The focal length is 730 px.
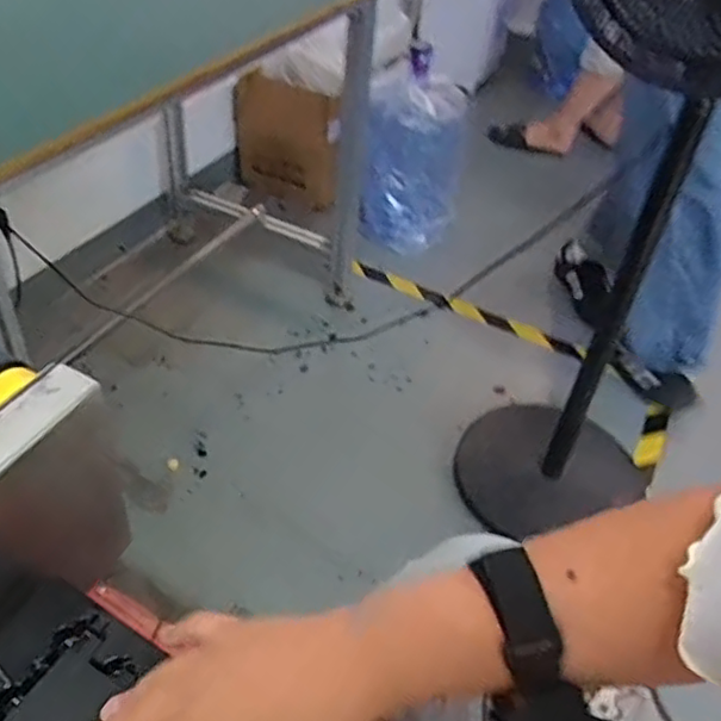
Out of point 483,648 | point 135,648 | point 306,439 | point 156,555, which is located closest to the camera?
point 483,648

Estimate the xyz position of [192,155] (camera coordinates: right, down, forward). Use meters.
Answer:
(-0.490, -0.597, 2.062)

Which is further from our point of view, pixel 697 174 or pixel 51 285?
pixel 51 285

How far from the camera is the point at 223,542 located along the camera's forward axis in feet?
4.180

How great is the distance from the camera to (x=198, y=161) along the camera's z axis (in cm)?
207.4

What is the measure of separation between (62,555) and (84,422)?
282 mm

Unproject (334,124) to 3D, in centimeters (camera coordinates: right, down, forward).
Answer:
(-6.1, -54.6, 164.8)

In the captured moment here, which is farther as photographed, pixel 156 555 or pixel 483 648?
pixel 156 555

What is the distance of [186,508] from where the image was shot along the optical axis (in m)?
1.312

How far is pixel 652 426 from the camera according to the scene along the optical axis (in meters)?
1.552

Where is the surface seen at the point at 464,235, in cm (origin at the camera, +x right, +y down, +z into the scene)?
(28.4, -34.6, 199.3)

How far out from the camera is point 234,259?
5.726 feet

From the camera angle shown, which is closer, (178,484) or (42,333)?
(178,484)

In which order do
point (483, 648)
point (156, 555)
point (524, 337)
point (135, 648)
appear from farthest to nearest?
point (524, 337) > point (156, 555) > point (135, 648) > point (483, 648)

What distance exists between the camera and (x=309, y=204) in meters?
2.047

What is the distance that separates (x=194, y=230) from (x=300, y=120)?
16.35 inches

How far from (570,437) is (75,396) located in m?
1.194

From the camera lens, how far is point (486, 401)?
1558 mm

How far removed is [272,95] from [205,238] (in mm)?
437

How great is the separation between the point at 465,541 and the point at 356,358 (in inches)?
37.87

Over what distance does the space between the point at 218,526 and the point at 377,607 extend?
0.998 m

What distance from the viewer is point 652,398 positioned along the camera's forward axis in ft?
5.222

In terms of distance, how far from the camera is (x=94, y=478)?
1.306m
